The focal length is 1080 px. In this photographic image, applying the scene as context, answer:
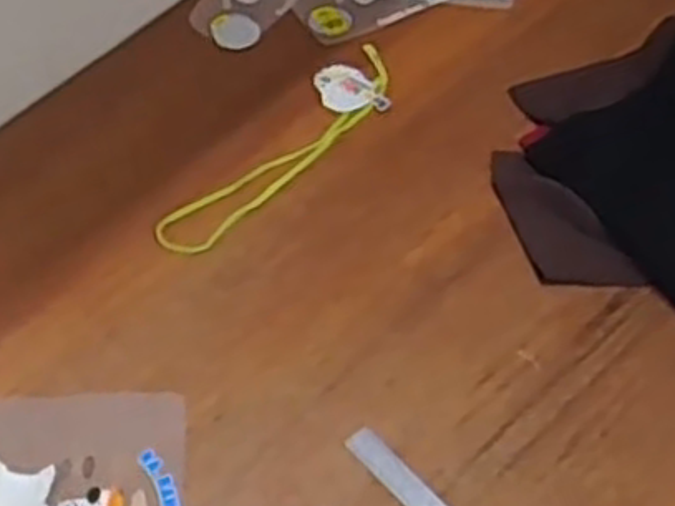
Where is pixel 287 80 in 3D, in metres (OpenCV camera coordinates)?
(-0.057, -0.196, 1.231)

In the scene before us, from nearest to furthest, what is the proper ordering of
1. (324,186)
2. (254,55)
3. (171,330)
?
(171,330), (324,186), (254,55)

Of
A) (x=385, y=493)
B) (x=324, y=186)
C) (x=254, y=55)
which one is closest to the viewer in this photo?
(x=385, y=493)

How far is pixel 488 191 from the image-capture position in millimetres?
1108

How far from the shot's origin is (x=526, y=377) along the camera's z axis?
967 mm

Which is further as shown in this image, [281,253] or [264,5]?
[264,5]

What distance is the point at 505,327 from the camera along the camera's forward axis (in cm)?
100.0

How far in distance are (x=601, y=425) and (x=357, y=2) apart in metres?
0.620

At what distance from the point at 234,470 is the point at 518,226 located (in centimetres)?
37.1

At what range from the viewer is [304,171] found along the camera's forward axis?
1.128m

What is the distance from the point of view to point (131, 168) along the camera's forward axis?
113.6 cm

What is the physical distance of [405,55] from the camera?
1.250 metres

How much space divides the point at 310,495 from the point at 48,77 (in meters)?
0.611

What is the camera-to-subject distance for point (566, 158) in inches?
45.05

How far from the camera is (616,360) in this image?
3.232ft

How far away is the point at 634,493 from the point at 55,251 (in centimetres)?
58.8

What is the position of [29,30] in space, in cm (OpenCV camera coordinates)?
(-34.9, -25.2, 120.9)

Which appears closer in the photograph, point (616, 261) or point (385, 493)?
point (385, 493)

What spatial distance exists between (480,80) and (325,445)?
1.598ft

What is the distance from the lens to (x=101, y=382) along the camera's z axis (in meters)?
0.974

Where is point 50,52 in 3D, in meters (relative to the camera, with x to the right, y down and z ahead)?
(-0.329, -0.231, 1.228)

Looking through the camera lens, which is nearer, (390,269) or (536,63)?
(390,269)

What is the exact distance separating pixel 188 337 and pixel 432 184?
30.4 centimetres
